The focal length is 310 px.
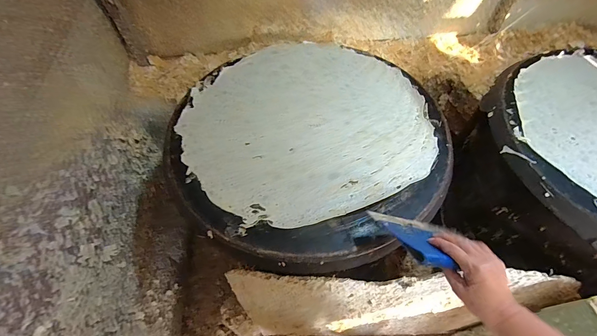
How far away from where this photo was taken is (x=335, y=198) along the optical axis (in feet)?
1.903

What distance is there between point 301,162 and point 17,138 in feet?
1.579

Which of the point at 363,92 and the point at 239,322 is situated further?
the point at 239,322

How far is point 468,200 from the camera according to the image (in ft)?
2.982

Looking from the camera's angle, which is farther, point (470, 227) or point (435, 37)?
point (435, 37)

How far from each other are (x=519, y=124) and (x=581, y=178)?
16.2 cm

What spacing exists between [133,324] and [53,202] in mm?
390

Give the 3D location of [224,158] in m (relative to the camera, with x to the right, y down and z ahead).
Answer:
(-0.151, -0.019, 0.646)

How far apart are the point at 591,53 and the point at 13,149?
51.26 inches

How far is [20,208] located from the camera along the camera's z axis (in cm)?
53.4

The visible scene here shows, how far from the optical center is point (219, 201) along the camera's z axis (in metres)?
0.589

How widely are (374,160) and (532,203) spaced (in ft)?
1.353

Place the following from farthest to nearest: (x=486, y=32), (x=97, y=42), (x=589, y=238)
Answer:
(x=486, y=32)
(x=97, y=42)
(x=589, y=238)

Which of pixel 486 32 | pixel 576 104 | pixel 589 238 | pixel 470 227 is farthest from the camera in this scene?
pixel 486 32

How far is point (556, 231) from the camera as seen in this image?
66.0cm

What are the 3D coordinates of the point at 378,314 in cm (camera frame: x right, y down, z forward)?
(21.6, 39.3, 79.7)

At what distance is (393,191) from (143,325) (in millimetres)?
749

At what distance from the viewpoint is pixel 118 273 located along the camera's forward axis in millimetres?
762

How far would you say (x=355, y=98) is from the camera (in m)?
0.735

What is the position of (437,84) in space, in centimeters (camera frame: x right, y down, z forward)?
(46.2, -27.6, 98.5)

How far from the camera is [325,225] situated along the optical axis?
551 millimetres

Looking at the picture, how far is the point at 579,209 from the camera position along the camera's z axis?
1.810ft

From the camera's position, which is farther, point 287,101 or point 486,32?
point 486,32
